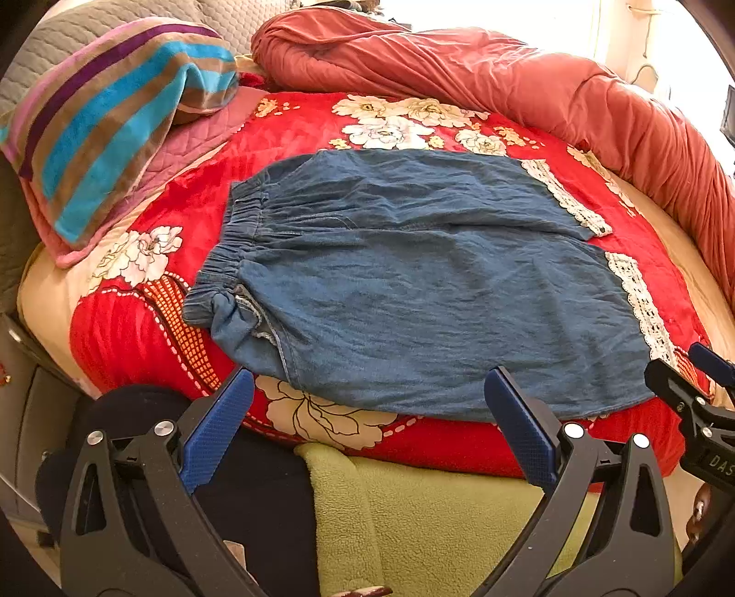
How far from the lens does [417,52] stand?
505mm

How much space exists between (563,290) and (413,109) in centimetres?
49.8

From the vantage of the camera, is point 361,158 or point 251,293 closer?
point 251,293

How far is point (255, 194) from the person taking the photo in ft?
0.987

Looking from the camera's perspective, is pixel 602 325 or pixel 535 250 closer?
pixel 602 325

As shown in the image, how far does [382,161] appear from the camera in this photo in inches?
13.89

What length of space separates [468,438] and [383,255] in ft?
0.557

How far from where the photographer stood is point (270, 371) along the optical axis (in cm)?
17.2

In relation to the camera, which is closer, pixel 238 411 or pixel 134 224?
pixel 238 411

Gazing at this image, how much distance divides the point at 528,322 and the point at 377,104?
1.848 ft

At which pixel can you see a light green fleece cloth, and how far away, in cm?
(437,528), 11.7 cm

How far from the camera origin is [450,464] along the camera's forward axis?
0.553ft

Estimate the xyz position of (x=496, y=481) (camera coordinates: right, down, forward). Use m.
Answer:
(0.095, 0.138, 0.157)

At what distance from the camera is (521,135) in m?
0.495

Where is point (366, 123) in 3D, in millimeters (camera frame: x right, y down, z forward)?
(1, -321, 467)

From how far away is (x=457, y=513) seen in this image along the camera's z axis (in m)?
0.128

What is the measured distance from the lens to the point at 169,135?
1.288ft

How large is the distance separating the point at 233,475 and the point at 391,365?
0.429ft
